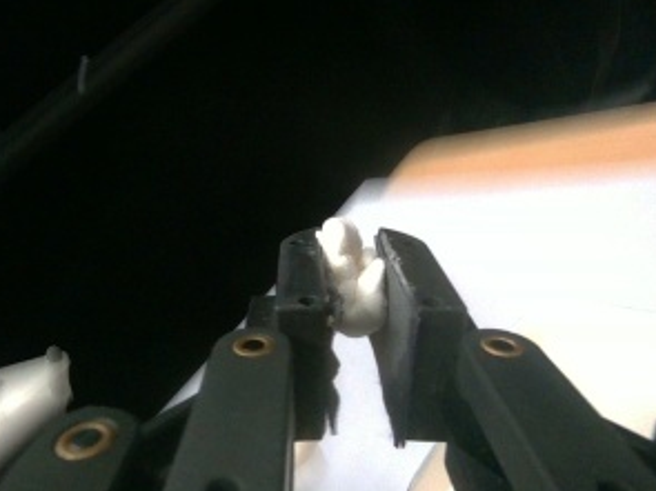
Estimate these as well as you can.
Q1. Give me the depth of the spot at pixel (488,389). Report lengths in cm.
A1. About 6.5 centimeters

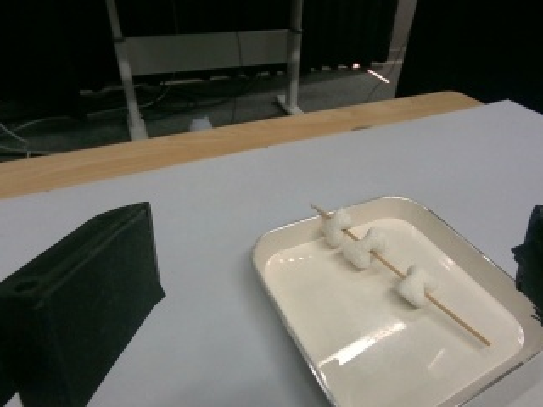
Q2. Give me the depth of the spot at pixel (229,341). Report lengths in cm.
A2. About 21.5 centimeters

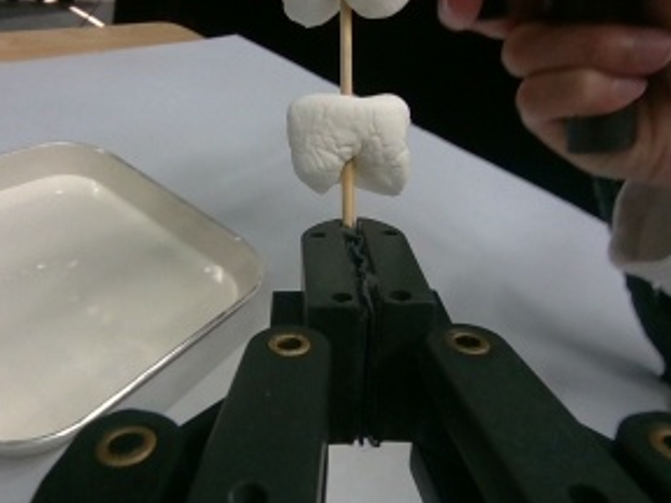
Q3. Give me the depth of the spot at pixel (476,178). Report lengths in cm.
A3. About 48.5 centimeters

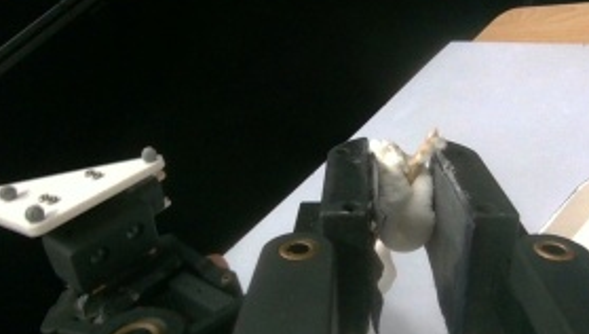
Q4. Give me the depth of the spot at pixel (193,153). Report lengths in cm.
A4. About 105.8 centimeters

